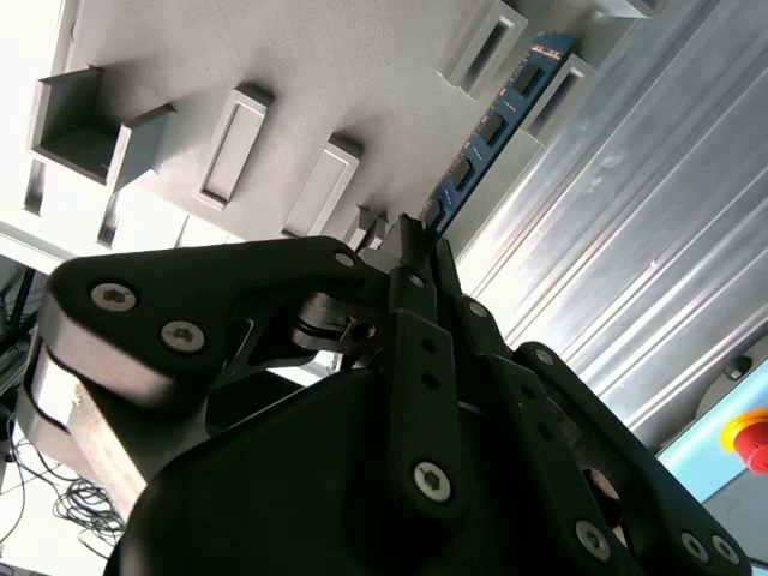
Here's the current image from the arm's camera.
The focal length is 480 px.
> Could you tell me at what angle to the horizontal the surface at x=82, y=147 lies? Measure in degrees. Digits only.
86
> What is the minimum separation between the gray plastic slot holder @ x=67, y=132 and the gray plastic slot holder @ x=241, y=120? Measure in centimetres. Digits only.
2.1
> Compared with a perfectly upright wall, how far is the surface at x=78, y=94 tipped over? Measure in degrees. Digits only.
3
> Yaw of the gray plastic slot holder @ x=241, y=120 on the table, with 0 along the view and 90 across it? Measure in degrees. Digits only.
31
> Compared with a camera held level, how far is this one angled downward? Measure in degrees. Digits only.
59
